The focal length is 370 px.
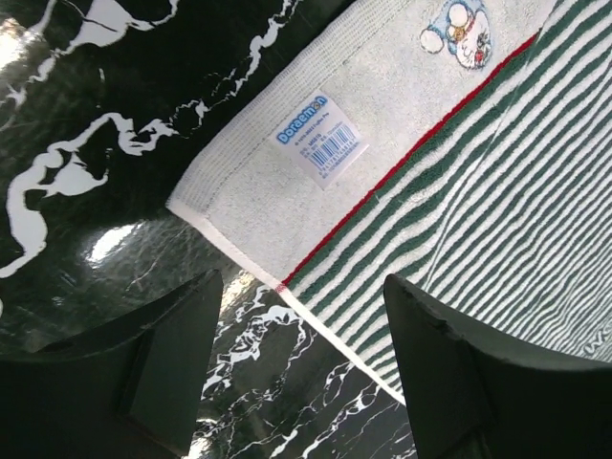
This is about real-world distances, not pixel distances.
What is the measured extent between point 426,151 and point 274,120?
4.10 inches

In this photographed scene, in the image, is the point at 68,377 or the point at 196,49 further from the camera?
the point at 196,49

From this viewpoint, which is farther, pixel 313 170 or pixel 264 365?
pixel 264 365

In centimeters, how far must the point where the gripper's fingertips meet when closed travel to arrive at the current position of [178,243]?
7.3

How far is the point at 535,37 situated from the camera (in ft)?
0.768

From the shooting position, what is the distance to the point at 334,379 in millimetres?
289

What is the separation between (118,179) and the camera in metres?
0.160

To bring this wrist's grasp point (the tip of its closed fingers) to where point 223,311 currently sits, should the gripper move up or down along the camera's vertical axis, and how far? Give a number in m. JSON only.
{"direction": "down", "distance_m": 0.026}

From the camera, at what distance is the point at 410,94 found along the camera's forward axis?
0.210 meters

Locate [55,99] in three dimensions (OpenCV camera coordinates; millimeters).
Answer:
(-94, -50, 138)

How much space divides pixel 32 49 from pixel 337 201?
15.1 cm

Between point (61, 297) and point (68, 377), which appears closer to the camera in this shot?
point (68, 377)

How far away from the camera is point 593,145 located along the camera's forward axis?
12.55 inches

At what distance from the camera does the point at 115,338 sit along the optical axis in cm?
7.7

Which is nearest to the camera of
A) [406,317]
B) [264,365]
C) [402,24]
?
[406,317]

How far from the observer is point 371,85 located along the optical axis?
19.6cm

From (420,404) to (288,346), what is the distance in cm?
15.8

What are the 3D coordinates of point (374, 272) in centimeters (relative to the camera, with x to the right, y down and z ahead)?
(4.6, 2.7, 25.8)

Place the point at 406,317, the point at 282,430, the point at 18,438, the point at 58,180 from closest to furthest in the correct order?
the point at 18,438 → the point at 406,317 → the point at 58,180 → the point at 282,430

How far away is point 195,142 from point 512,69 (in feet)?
0.668

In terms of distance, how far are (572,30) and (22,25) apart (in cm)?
30.7

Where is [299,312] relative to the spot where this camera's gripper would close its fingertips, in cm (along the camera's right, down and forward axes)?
(-0.3, 3.2, 9.3)

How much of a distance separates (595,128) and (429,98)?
193mm

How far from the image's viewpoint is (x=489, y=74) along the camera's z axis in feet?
0.750

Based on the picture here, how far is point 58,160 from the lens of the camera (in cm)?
14.7

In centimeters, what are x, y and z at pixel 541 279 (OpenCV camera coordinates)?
(23.9, 4.8, 37.7)

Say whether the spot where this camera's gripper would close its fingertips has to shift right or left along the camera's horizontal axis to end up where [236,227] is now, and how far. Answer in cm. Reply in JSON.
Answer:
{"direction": "left", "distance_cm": 3.5}
